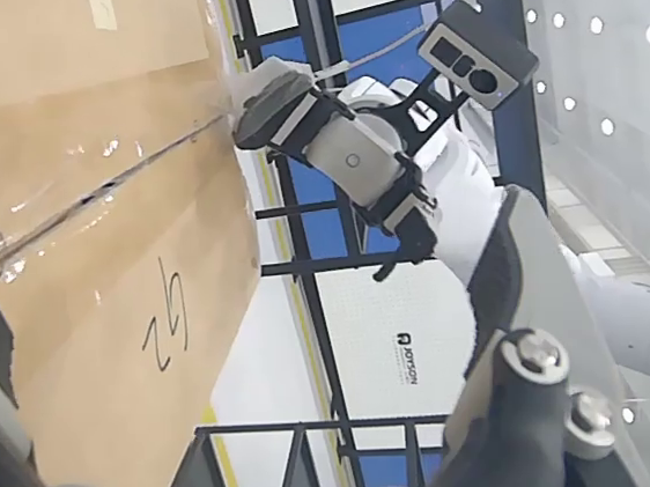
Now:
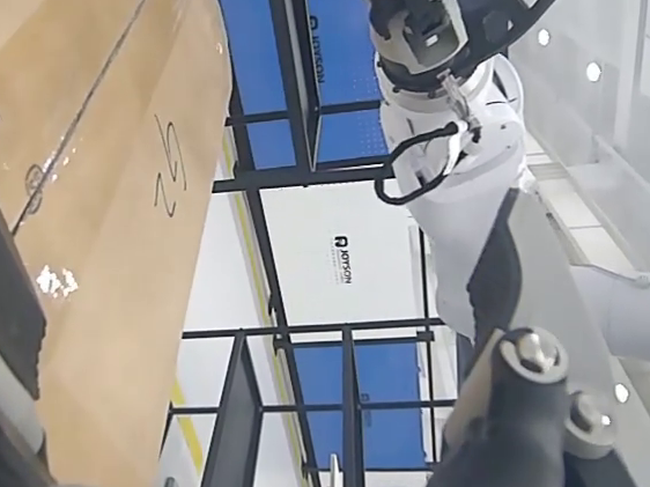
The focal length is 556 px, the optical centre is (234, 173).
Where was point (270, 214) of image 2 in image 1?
[327, 307]
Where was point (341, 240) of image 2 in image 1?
[404, 337]
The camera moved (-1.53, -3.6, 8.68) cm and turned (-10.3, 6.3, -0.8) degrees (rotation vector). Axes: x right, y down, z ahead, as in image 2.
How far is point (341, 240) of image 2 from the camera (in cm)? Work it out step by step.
Match in image 1: (404, 337)
Lens distortion: small
With the camera's turn undone = (404, 337) rotated by (10.3, -6.3, 0.8) degrees = (333, 232)
Parallax in x = 333 − 341 = -8 px, too small to triangulate
Depth by eye ≈ 345.8 cm
